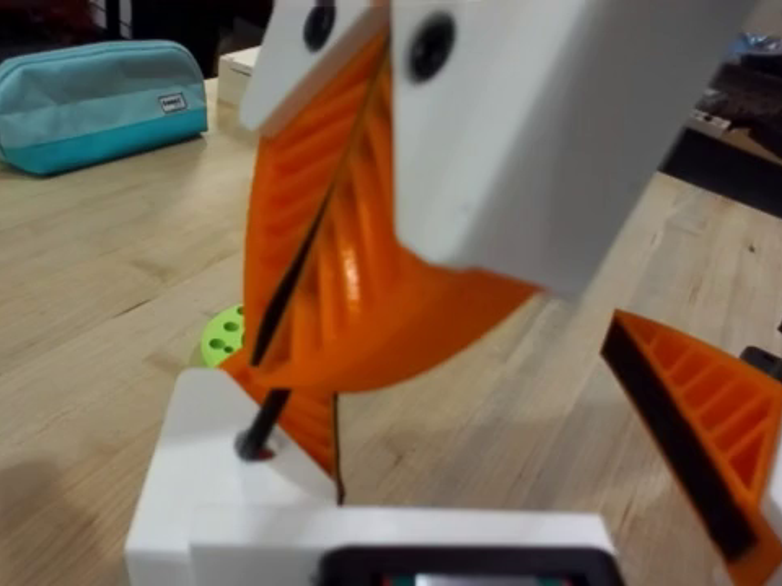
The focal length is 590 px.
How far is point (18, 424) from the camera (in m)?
0.328
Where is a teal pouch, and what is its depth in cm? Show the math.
Pixel: (95, 100)
Edges: (74, 48), (94, 163)
Span in pixels = √((94 - 74)² + (163 - 48)²) = 117 px
Real span ≈ 10.0 cm
Distance from the camera = focal length · real span / span in pixels = 590 · 10.0 / 117 = 50.4 cm
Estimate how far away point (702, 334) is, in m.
0.526
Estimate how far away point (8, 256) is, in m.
0.436
